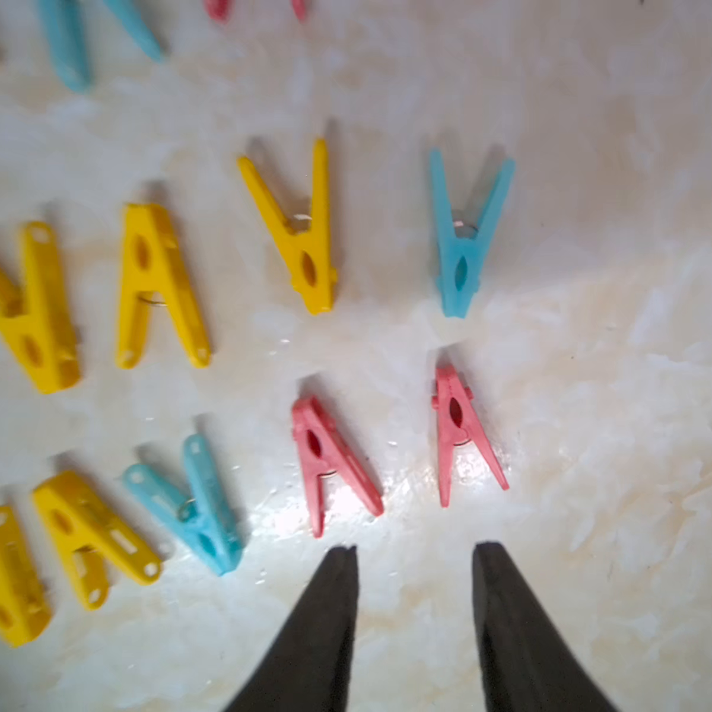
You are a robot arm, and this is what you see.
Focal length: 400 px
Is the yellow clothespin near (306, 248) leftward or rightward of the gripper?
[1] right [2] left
2
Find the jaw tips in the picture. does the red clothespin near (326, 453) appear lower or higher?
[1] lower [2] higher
2
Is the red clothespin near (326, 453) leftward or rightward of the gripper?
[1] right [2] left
2
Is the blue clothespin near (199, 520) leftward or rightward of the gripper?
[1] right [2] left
2
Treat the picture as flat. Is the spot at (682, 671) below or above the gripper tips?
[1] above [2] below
2
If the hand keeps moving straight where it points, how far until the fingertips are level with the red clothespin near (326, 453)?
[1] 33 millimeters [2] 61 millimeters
2
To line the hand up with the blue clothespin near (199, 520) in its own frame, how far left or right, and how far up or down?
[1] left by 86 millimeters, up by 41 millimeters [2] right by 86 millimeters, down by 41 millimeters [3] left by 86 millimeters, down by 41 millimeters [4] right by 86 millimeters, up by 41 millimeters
3
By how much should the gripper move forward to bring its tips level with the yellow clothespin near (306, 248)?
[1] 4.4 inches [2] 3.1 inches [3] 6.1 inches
2
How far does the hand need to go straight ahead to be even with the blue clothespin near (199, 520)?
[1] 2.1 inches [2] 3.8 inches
1
